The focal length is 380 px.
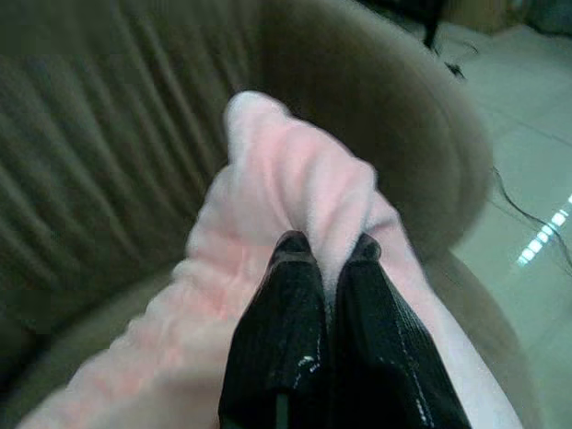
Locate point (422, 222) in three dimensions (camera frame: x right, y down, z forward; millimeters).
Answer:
(185, 11, 508)

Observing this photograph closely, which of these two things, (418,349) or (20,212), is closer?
(418,349)

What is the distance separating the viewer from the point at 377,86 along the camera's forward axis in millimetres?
463

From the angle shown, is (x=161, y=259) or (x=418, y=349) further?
(x=161, y=259)

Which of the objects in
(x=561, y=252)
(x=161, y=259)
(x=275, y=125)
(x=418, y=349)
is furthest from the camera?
(x=561, y=252)

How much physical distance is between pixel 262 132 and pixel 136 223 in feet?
1.279

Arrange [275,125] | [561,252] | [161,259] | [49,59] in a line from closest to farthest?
[275,125] → [49,59] → [161,259] → [561,252]

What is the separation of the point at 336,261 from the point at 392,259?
0.112 feet

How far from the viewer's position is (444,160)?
1.532 feet

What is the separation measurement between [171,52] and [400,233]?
42.5 centimetres

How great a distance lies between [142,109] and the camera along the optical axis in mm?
441

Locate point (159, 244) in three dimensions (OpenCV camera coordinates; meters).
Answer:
(-0.173, 0.041, 0.513)

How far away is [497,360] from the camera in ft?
1.542

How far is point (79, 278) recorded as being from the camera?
46.7cm

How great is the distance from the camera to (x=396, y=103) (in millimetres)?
461

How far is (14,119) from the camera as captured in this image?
14.83 inches

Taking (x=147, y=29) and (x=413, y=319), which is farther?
(x=147, y=29)

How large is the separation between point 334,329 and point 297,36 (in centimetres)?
47.1

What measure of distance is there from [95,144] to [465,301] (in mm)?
522

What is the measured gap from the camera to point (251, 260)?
0.403 ft

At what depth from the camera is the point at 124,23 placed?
0.418 meters

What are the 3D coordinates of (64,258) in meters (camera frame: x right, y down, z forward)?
(-0.262, 0.052, 0.443)

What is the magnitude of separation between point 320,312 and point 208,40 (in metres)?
0.469
